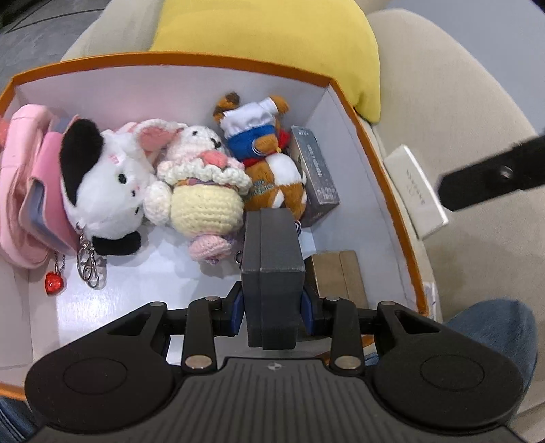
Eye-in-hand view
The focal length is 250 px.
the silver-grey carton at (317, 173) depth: 222mm.
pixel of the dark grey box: (273, 259)
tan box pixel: (337, 276)
